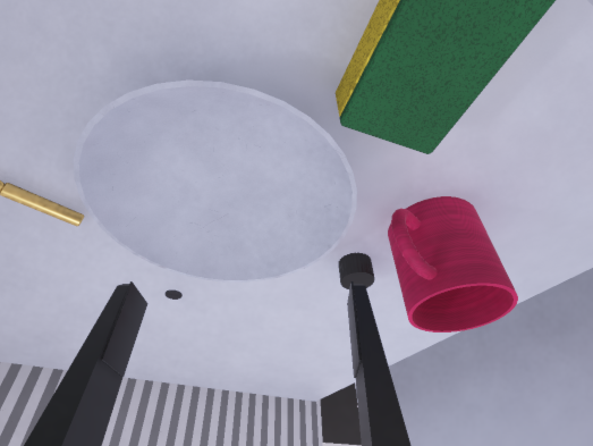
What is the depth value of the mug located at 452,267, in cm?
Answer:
From the viewpoint of this photo, the mug located at 452,267 is 23.4 centimetres away.
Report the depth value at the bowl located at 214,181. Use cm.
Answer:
The bowl located at 214,181 is at a depth of 25.6 centimetres.
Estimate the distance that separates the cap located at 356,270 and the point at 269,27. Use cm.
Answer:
The cap located at 356,270 and the point at 269,27 are 21.2 centimetres apart.
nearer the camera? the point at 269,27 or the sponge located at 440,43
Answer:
When the point at 269,27 and the sponge located at 440,43 are compared by distance to the camera, the closer is the sponge located at 440,43.
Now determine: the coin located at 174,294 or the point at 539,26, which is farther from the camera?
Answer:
Between the point at 539,26 and the coin located at 174,294, the one that lies farther from the camera is the coin located at 174,294.
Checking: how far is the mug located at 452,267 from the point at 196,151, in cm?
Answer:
A straight line from the mug located at 452,267 to the point at 196,151 would be 19.3 centimetres long.
